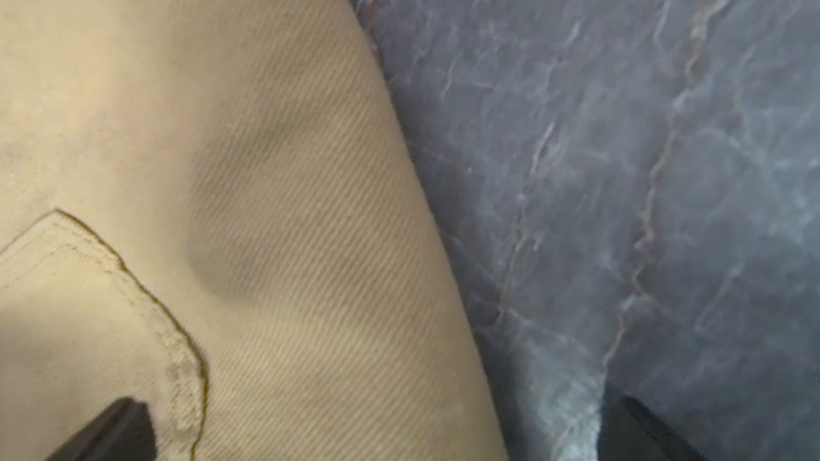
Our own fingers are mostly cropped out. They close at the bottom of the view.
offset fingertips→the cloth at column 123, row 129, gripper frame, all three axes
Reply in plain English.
Relative to the gripper's fingertips, the cloth is positioned 6.5 centimetres to the left, 4.2 centimetres up and 4.7 centimetres forward.
